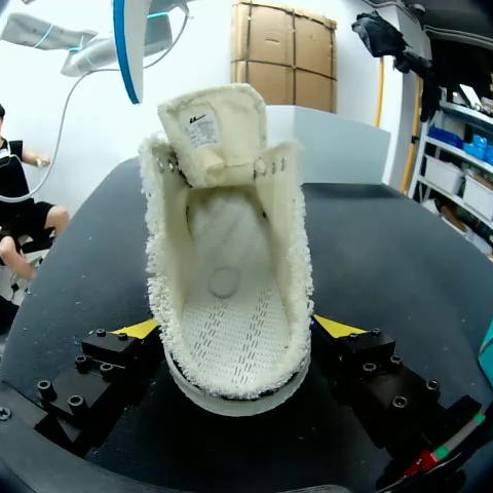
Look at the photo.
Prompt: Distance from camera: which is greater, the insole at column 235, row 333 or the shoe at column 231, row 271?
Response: the shoe

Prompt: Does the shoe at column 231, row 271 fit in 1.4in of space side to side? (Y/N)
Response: N

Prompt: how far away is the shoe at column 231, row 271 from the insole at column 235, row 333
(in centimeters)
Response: I'd say 5.0cm.

